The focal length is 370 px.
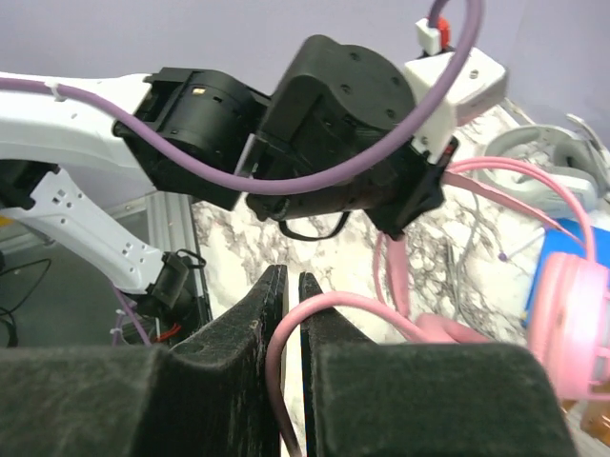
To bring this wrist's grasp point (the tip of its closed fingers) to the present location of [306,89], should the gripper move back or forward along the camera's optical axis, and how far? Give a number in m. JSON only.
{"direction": "forward", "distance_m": 0.038}

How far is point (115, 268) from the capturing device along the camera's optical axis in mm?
470

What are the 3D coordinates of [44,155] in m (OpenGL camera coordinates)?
(-0.200, 0.057, -0.280)

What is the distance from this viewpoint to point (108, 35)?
1.778 feet

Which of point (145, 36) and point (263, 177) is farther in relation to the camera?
point (145, 36)

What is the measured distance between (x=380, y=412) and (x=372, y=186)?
0.839 feet

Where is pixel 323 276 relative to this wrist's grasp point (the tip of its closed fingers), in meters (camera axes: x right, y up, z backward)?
(0.033, -0.059, -0.501)

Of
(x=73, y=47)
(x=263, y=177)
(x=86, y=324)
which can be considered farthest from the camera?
(x=86, y=324)

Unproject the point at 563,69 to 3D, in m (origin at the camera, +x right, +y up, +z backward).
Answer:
(0.471, 0.297, -0.679)

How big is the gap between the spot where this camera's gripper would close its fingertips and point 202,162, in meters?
0.114

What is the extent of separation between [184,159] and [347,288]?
46.0cm

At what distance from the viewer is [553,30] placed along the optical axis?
671mm

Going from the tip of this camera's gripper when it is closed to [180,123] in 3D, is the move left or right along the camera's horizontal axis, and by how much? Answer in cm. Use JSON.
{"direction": "left", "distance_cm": 7.1}

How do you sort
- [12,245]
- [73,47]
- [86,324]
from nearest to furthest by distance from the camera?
[73,47]
[86,324]
[12,245]

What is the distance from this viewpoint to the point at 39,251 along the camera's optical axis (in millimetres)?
758

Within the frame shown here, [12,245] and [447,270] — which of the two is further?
[12,245]

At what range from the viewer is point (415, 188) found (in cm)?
28.9

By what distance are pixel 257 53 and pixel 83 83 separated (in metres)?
0.434

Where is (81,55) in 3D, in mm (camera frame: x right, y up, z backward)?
(-339, 263, -553)

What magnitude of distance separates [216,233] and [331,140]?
564 mm

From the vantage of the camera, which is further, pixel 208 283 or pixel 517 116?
pixel 517 116

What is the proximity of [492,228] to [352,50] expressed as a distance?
553 mm

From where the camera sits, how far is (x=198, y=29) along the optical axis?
22.60 inches

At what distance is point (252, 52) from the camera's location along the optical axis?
627 millimetres

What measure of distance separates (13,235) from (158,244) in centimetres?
34.2

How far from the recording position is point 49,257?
2.452 ft

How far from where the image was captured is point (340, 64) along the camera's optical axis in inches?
7.64
